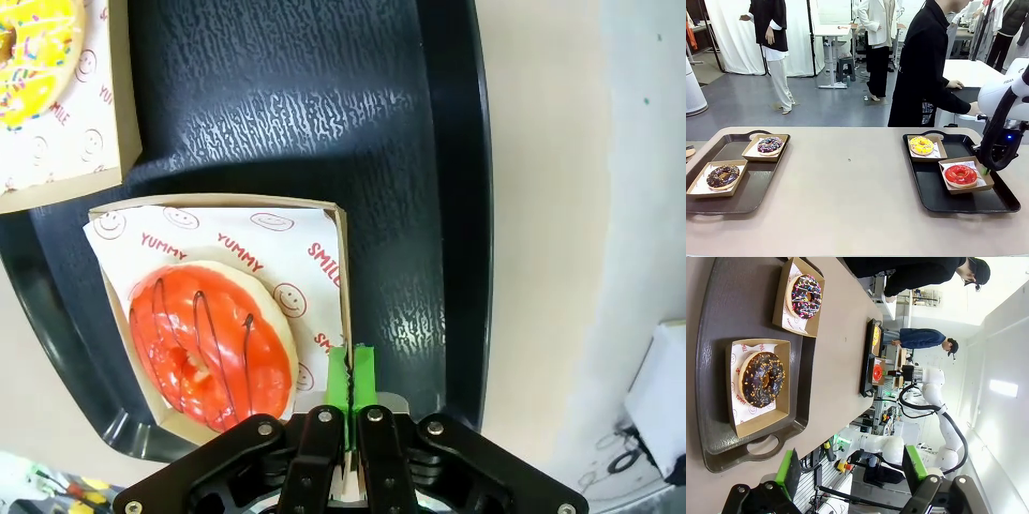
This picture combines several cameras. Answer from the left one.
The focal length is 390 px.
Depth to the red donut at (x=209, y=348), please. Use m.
0.154 m.
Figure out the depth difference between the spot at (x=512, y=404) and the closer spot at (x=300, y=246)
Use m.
0.098 m.
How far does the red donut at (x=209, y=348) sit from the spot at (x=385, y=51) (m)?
0.150 m.
